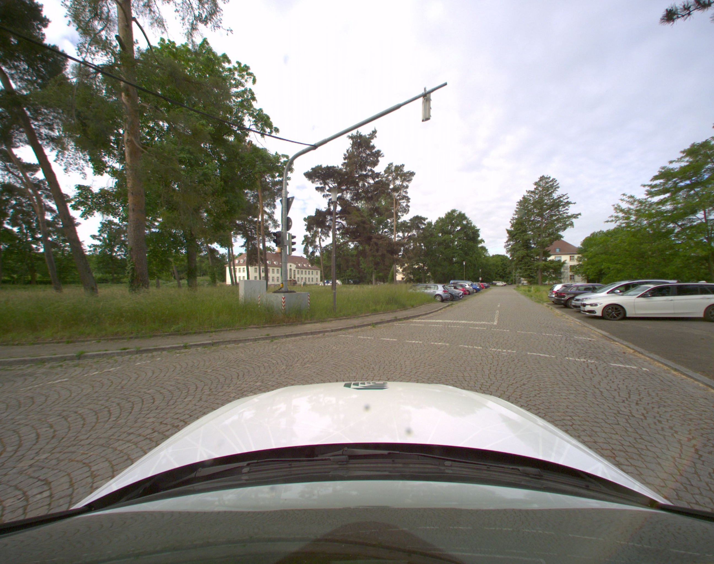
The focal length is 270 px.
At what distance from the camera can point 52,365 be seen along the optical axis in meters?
5.56

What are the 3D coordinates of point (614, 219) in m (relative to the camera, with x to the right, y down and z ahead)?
(16.92, -4.02, 17.89)

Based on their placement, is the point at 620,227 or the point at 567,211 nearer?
the point at 620,227

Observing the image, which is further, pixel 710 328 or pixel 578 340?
pixel 710 328

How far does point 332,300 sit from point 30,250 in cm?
9538

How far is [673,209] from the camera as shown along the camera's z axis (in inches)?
687

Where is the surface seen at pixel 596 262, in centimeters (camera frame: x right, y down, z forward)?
(1698, -128, 1934)

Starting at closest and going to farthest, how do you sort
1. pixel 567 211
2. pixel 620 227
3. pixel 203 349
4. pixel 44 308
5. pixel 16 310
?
pixel 203 349
pixel 16 310
pixel 44 308
pixel 620 227
pixel 567 211

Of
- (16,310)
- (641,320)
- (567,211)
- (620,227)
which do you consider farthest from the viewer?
(567,211)

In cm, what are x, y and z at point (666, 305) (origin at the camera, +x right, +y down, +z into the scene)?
(1151, 95, 1009)

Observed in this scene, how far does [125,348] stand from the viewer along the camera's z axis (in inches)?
252

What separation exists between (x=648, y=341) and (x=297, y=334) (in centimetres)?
961

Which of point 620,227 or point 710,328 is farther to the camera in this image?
point 620,227

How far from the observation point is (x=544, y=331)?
8.31m

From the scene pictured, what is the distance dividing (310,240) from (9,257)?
73.7 meters

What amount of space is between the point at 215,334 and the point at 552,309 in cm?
1768

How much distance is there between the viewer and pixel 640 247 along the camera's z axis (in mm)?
16512

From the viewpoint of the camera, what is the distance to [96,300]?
8.74 meters

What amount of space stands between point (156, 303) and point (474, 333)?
9874 millimetres

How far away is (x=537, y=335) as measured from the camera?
7.77 m

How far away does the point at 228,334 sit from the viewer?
26.4ft

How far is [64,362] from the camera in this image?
5.75 meters

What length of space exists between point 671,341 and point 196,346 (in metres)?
12.1
